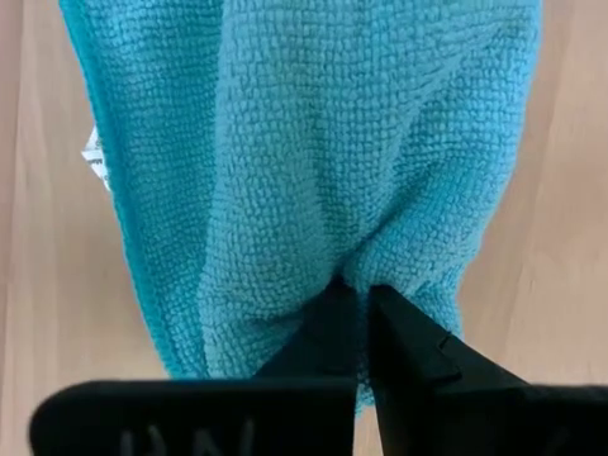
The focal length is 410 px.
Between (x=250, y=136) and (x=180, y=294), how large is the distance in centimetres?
4.3

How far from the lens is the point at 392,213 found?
98mm

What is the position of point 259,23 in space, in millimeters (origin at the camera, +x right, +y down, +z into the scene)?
(-9, -41, 82)

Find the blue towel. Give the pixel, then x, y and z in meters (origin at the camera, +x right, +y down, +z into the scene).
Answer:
(323, 166), at (0.005, -0.014, 0.091)

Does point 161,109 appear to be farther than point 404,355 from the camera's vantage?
Yes

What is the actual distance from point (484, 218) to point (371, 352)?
43 millimetres

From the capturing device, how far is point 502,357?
120 millimetres

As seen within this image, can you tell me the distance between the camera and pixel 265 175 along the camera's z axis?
8.8 cm

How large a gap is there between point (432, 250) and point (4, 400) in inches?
4.38

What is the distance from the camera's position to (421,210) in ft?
0.32

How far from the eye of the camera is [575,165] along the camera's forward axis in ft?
0.38

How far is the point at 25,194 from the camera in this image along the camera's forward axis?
9.8 cm

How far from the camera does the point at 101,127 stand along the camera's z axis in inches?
3.72

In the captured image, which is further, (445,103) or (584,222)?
(584,222)

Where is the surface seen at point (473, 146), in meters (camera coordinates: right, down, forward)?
(0.040, -0.019, 0.095)

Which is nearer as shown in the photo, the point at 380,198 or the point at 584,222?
the point at 380,198

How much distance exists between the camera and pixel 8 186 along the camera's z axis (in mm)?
98

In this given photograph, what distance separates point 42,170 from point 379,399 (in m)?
0.09
